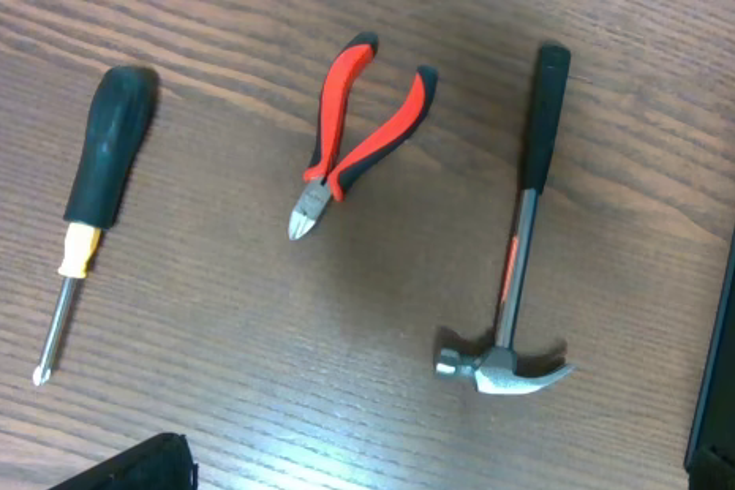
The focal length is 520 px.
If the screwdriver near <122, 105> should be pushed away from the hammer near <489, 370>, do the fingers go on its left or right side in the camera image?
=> Right.
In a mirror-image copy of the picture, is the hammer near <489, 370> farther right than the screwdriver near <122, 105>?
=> No.
